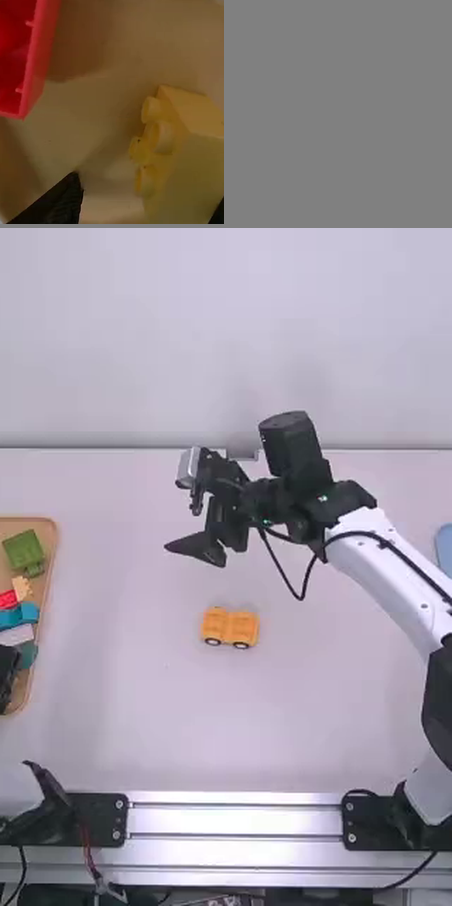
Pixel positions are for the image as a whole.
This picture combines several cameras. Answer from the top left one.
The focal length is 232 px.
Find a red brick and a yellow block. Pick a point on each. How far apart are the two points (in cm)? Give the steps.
Red brick: pixel (36, 43), depth: about 5.1 cm
Yellow block: pixel (195, 150), depth: about 6.0 cm
Gap in the image plane: about 4.5 cm
Depth gap = 6.0 - 5.1 = 0.9 cm
Straight-line distance = sqrt(gap in the image plane^2 + depth gap^2) = sqrt(4.5^2 + 0.9^2) = 4.6 cm
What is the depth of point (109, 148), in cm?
9.0
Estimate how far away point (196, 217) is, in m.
0.070
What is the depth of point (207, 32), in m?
0.077
